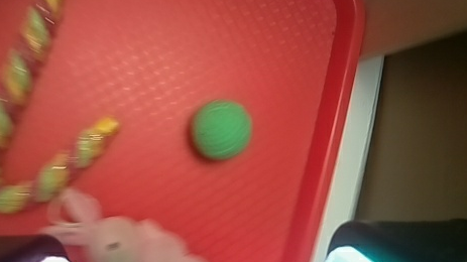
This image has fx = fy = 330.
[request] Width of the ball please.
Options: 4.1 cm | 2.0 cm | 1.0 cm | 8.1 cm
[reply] 4.1 cm
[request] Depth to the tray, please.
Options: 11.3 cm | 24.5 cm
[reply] 24.5 cm
